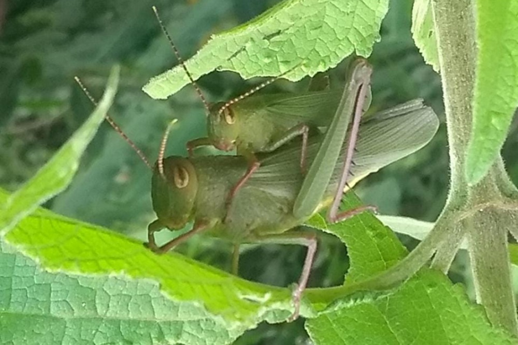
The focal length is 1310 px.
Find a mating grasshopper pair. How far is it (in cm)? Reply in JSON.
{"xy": [282, 166], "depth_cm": 25.8}
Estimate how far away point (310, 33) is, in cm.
23.0
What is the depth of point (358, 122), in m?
0.251
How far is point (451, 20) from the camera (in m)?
0.215
